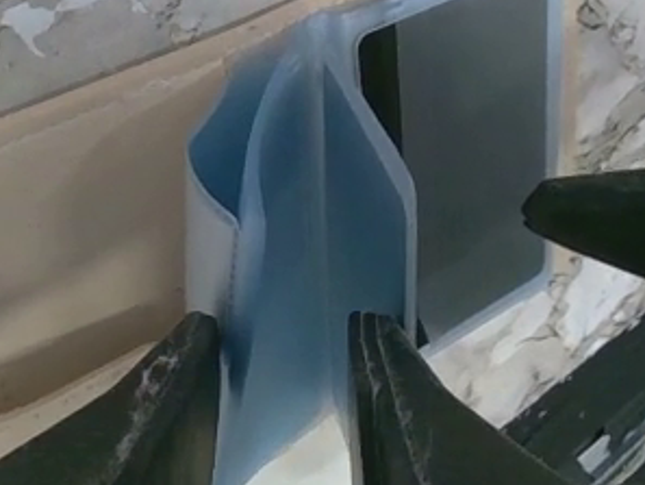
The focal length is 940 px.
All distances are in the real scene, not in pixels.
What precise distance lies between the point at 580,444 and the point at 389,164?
20.0cm

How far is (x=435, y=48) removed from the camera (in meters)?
0.203

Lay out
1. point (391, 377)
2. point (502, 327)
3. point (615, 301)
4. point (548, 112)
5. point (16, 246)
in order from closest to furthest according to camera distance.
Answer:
point (391, 377)
point (16, 246)
point (548, 112)
point (502, 327)
point (615, 301)

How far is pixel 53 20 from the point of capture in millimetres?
152

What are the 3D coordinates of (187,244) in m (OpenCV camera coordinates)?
(-0.025, 0.000, 0.174)

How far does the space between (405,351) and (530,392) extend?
0.187 metres

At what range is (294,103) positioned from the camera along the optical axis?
171mm

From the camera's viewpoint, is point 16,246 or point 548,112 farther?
point 548,112

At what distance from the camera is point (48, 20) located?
15.1 cm

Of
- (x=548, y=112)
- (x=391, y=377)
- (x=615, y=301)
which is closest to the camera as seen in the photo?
(x=391, y=377)

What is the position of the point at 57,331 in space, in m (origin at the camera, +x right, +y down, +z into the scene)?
(-0.050, 0.017, 0.178)

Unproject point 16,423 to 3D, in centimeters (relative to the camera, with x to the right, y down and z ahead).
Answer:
(-5.8, 3.4, 17.9)

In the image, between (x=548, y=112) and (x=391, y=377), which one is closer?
(x=391, y=377)

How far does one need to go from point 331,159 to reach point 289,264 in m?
0.021

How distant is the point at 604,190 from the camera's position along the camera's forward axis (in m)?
0.170

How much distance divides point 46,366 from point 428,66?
10.0cm

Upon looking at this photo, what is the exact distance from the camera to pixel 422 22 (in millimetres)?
198

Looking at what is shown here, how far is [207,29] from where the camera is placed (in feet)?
0.560

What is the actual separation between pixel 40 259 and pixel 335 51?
6.8cm

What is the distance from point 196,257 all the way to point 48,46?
0.045 meters

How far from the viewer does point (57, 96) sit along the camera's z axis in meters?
0.158

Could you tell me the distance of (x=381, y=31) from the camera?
191mm
